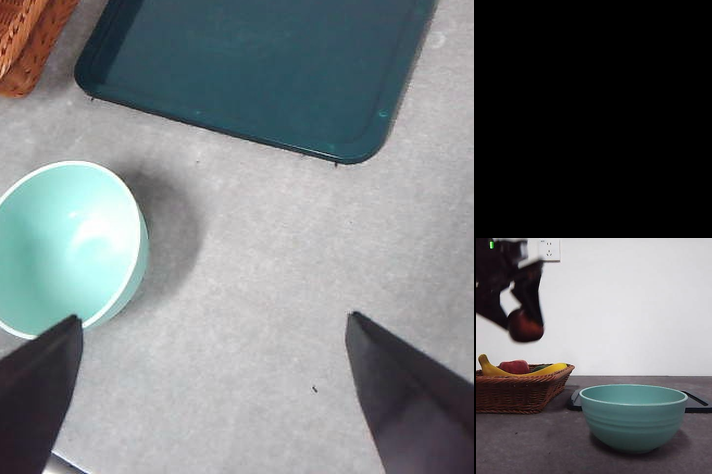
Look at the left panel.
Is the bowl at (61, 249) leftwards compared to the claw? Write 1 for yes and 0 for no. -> 1
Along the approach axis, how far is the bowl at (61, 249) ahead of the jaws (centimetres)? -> 23.9 centimetres
